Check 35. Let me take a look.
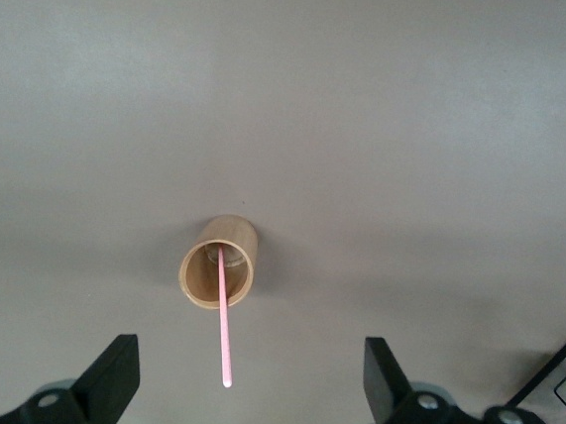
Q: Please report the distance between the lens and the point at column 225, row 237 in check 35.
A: 427 mm
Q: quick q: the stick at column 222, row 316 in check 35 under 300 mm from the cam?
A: no
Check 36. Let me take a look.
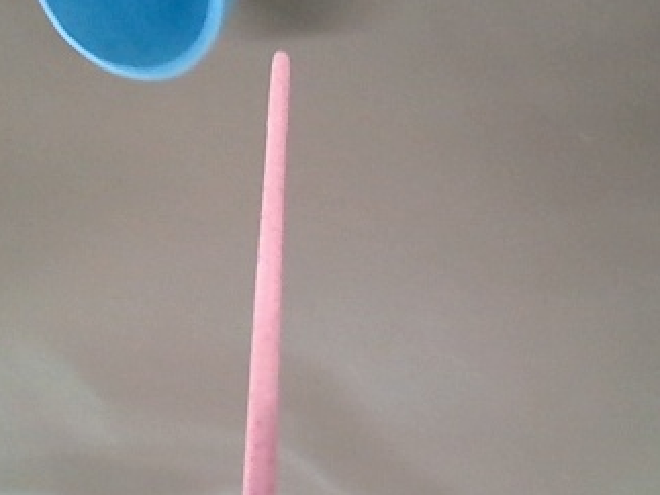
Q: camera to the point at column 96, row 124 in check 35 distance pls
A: 503 mm
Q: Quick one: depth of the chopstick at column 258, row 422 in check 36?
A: 164 mm
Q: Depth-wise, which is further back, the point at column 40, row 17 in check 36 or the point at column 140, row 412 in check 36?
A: the point at column 140, row 412 in check 36
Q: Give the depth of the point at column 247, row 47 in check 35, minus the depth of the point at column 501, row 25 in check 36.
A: 81 mm
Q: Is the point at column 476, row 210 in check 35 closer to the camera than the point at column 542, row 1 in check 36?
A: no
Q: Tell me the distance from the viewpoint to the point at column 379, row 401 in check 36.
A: 582 mm
